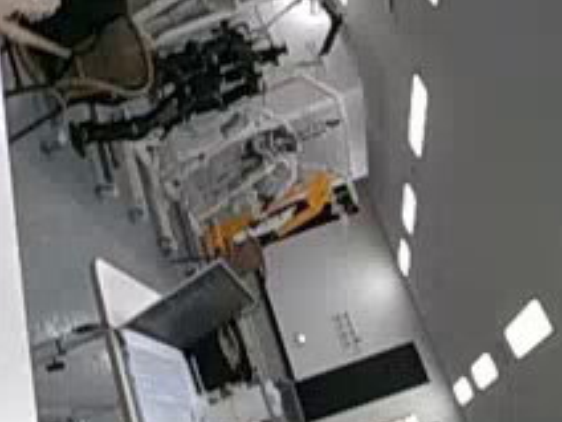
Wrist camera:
Which is nearest the camera out of the spot at (194, 224) and the spot at (369, 319)?
spot at (194, 224)
Could you tell me how far apart the spot at (38, 245) and the spot at (494, 248) really are (m)? No need to be exact. Leave out the unit.
4.0
Roughly how far is the spot at (194, 224) from the spot at (226, 229) in the actual scene (m)? No need to be exact. Leave out the unit.
1.2
Quick one: depth of the spot at (38, 245) (m)? No need to be exact. Leave out the unit.
2.6
Using depth, how far is the spot at (369, 319) from the spot at (205, 338) (m)? No need to be exact. Leave out the unit.
6.9
